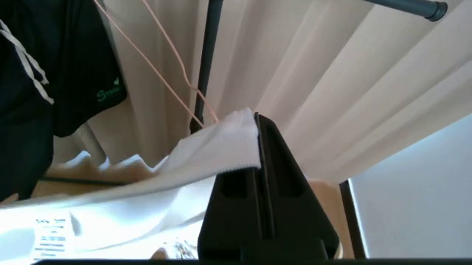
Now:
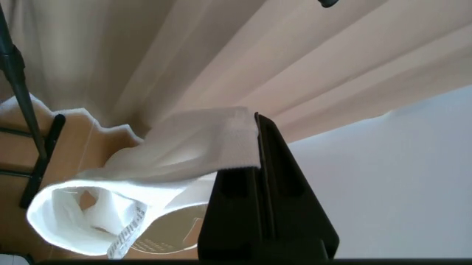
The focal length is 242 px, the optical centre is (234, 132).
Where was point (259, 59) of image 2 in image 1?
[355, 78]
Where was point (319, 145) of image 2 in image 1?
[436, 144]
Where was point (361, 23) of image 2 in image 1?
[451, 18]
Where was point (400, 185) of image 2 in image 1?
out of view
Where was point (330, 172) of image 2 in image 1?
[461, 169]
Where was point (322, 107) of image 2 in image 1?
[428, 105]
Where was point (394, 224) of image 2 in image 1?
out of view
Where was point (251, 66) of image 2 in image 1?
[348, 86]
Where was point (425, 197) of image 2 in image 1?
out of view
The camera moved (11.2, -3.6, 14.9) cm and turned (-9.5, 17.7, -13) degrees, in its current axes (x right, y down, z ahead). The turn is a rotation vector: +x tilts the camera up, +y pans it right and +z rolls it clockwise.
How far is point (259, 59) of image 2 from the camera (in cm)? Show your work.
Same point in image 1: (355, 78)
Lens distortion: small
Without the rotation = (355, 78) rotated by (9.5, -17.7, 13) degrees = (288, 61)
Parallax in x = 288 - 259 = 29 px
Pixels from centre = 288 - 234 = 54 px
Depth = (focal length * move right - pixels from centre * move ahead) / parallax = (242 * 11.2 - 54 * 14.9) / 29 = (2710.4 - 804.6) / 29 = 1905.8 / 29 = 65.7 cm
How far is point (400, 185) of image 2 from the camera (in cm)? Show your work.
Same point in image 1: out of view, so can't triangulate
Depth by eye ≈ 74.4 cm
